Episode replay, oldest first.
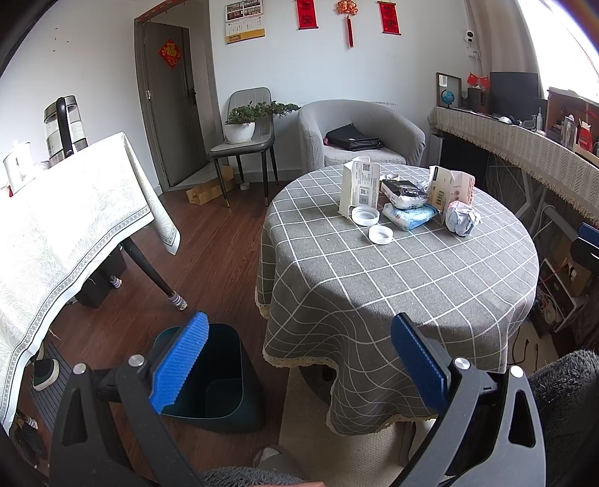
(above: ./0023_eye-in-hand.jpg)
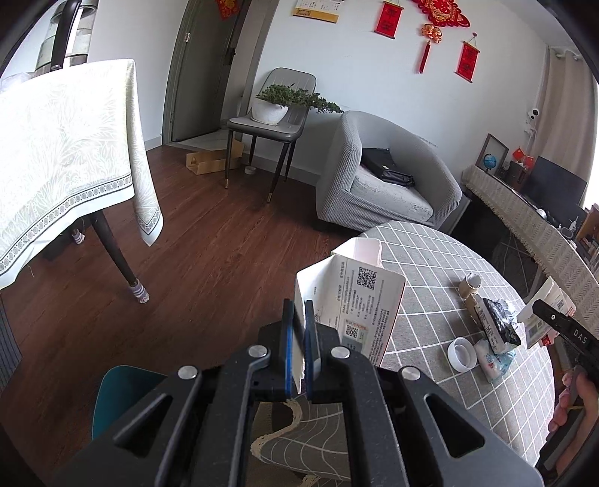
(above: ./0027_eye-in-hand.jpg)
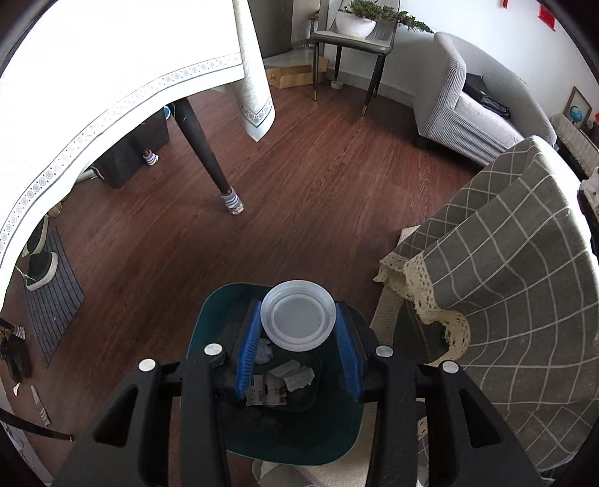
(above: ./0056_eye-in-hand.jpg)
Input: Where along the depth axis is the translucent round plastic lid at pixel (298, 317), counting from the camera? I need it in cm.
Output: 12 cm.
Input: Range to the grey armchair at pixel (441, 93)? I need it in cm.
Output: 64 cm.
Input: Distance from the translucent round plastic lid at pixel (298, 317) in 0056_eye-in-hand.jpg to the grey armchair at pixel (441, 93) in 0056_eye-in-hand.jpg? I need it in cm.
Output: 103 cm.
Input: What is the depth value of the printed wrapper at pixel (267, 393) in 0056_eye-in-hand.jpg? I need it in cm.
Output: 44 cm.
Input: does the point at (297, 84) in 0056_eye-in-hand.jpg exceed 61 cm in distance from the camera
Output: Yes.
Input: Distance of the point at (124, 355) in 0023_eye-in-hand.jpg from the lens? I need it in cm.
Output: 66 cm.
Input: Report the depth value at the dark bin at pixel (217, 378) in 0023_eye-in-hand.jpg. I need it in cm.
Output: 62 cm.
